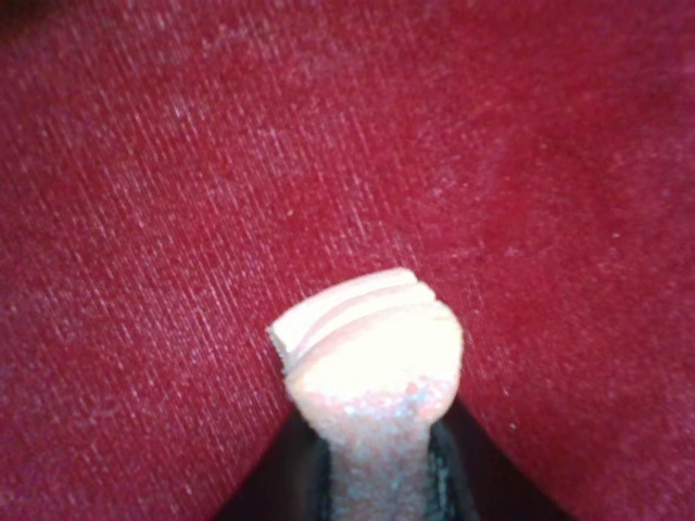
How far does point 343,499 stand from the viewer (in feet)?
0.289

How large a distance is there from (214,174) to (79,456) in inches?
2.86

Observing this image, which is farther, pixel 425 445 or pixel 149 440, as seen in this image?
pixel 149 440

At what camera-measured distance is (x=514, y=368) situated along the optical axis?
0.523 ft

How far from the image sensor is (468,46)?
0.142 m

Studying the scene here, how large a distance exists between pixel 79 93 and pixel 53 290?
0.139 ft

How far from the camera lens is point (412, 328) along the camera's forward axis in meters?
0.102

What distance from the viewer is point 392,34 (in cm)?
14.0

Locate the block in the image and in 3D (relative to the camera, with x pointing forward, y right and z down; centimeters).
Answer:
[369,364], at (9.8, 0.4, 1.5)

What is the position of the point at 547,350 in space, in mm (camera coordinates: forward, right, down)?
(159, 49, 21)

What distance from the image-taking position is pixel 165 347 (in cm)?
14.8

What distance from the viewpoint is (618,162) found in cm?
15.0

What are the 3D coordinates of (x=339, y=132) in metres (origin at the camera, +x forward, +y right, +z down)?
(0.143, -0.001, -0.029)

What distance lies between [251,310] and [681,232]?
103 millimetres

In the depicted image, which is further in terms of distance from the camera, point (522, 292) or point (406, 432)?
point (522, 292)

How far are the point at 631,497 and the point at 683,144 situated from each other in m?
0.090

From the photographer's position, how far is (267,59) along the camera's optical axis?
139 millimetres
